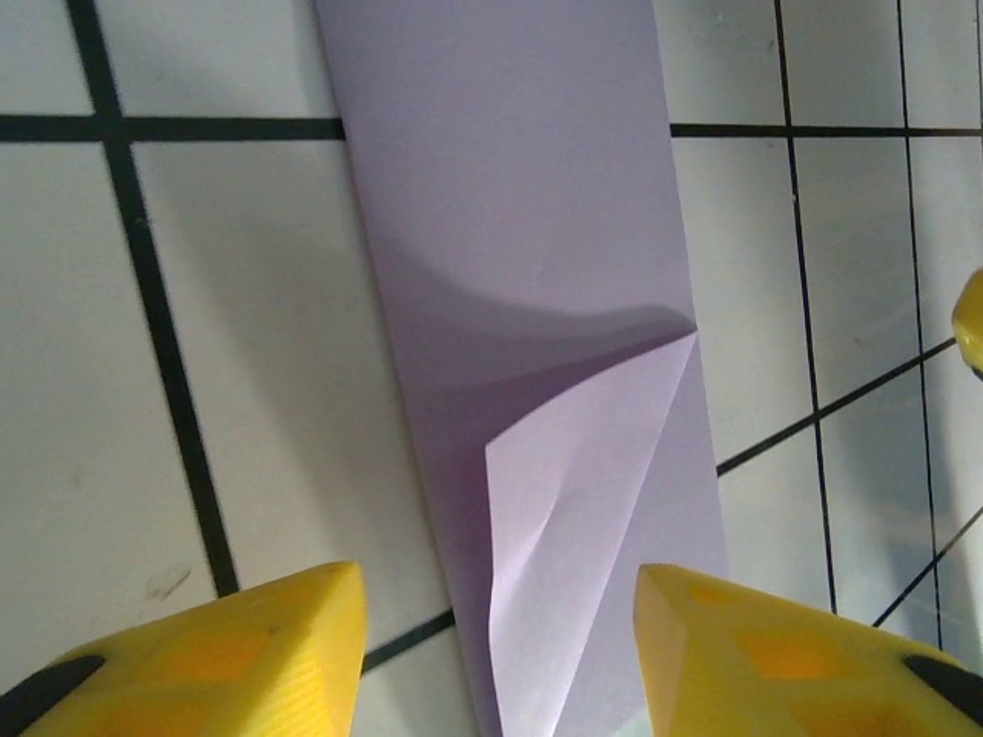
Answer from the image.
approach-axis distance from fingertips to the paper at <507, 123>: 0.075 m
lateral gap from the jaws to the paper at <507, 123>: right: 0.002 m
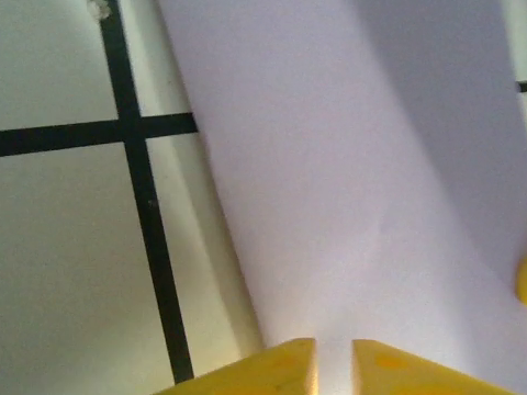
approach-axis distance from fingertips to the paper at <346, 67>: 0.040 m
lateral gap from the jaws to the paper at <346, 67>: right: 0.003 m
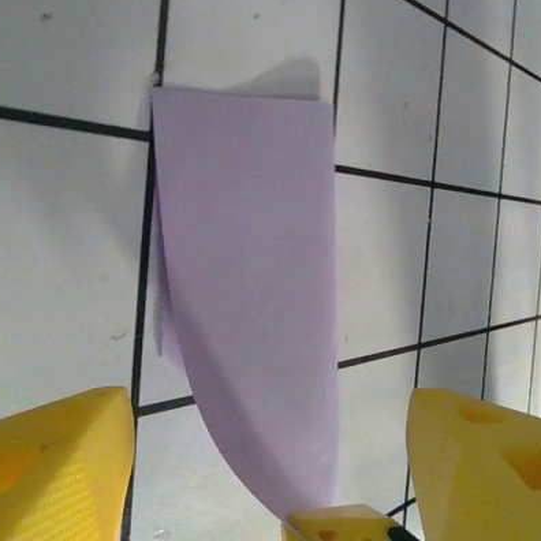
approach-axis distance from fingertips to the paper at <245, 171>: 0.141 m
lateral gap from the jaws to the paper at <245, 171>: left: 0.008 m
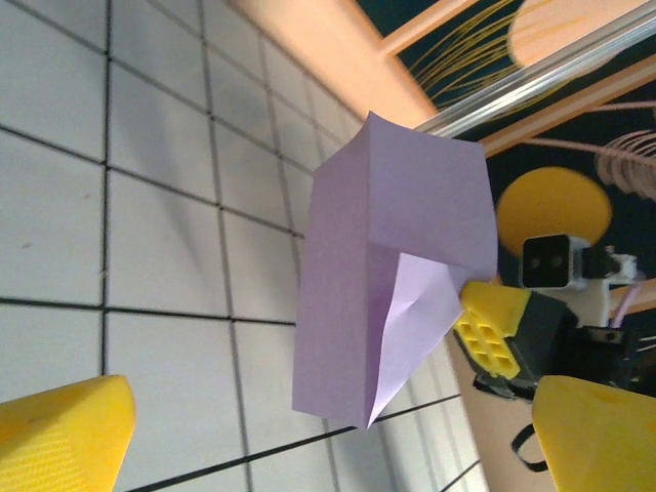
approach-axis distance from fingertips to the paper at <402, 230>: 0.163 m
lateral gap from the jaws to the paper at <402, 230>: right: 0.045 m
